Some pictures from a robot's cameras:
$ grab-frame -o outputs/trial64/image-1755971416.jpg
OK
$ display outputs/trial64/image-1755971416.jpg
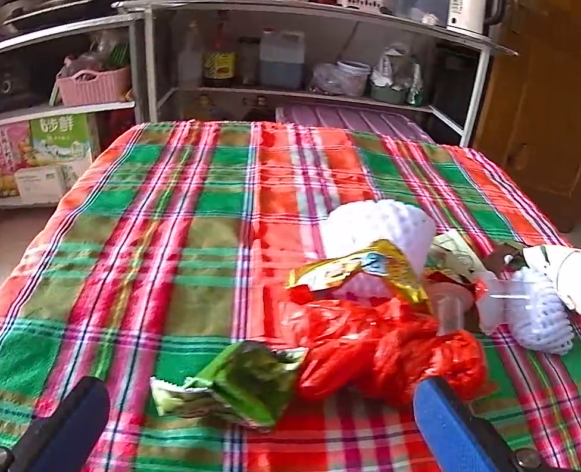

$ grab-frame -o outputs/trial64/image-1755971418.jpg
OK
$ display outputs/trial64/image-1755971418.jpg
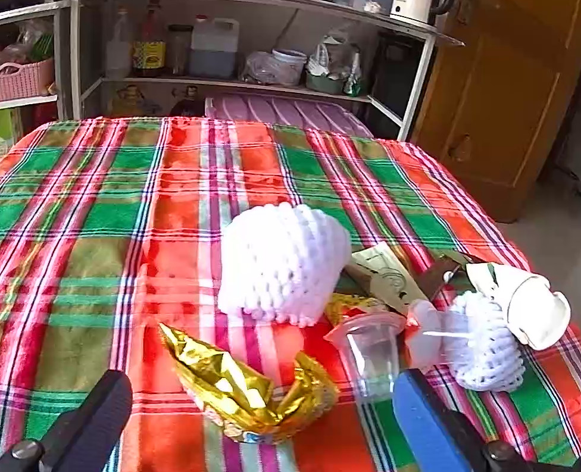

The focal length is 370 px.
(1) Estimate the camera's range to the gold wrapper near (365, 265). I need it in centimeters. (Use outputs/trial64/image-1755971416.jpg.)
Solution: 19.0
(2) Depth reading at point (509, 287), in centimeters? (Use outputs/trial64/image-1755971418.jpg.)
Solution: 19.6
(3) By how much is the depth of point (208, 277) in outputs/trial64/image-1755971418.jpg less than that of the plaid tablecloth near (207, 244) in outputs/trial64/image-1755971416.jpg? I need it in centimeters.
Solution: 4.4
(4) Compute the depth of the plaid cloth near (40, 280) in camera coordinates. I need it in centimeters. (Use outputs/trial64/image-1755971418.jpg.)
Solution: 19.8
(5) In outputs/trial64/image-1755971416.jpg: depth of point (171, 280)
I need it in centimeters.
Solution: 24.3
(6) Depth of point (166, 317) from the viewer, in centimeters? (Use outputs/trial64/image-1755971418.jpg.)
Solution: 20.0
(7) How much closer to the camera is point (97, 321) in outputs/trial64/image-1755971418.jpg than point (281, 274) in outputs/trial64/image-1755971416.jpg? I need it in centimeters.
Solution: 7.2
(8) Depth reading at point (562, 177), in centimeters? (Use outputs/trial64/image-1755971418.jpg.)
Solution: 253.3
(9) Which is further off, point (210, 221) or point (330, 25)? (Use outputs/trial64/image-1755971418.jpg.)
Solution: point (330, 25)
